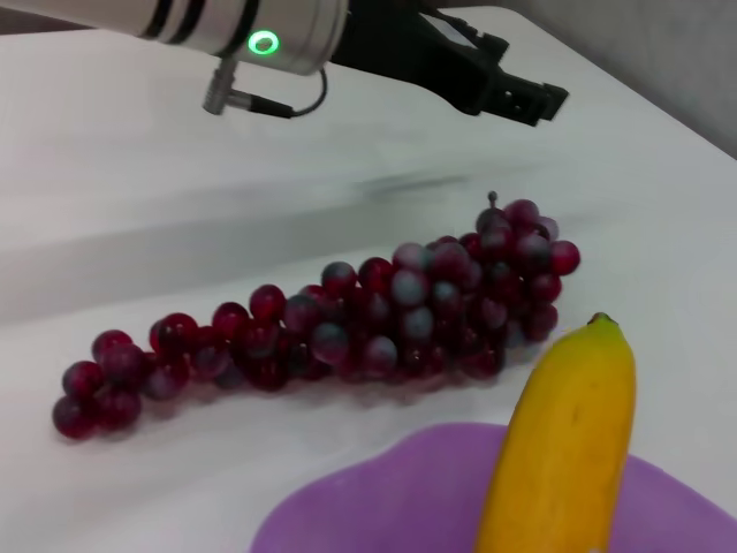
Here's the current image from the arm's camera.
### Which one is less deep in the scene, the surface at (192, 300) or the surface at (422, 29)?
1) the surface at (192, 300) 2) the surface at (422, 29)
2)

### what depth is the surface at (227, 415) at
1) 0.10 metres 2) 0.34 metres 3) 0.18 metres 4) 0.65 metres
2)

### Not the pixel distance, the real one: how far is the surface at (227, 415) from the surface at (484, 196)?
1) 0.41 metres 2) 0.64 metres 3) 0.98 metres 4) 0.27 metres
4)

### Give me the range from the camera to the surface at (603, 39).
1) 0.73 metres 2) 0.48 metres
1)

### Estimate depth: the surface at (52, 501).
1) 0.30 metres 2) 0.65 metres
1)

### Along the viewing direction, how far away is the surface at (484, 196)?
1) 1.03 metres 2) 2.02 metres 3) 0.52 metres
3)

